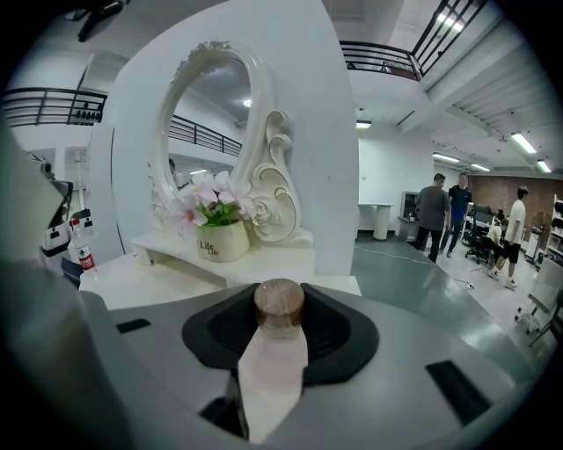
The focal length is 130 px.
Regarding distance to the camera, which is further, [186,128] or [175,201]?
[186,128]

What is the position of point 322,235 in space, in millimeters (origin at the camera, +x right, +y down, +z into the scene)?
(103, 33, 329)

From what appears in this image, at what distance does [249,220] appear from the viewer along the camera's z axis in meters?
0.327

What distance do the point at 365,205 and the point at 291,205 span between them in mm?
2543

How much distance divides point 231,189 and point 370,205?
8.921ft

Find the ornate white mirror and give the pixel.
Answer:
[207, 133]

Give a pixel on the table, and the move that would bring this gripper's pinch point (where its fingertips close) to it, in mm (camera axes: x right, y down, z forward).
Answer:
[264, 263], offset (-30, 32, 161)

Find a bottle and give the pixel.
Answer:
[80, 256]

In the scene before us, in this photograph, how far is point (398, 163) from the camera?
2.210 meters

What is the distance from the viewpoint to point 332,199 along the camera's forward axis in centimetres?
30.6

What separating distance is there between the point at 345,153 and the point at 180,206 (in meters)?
0.350

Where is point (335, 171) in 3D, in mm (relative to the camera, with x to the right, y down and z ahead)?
(126, -119, 290)

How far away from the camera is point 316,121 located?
263mm

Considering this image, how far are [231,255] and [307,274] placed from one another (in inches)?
6.28

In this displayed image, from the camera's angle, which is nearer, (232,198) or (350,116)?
(232,198)

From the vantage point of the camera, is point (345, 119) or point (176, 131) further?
point (176, 131)

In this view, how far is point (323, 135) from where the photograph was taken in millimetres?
271

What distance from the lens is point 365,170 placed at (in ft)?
8.047

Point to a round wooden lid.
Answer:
[279,304]

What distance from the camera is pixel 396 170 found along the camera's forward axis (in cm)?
225.4

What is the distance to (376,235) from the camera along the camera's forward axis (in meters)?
2.415
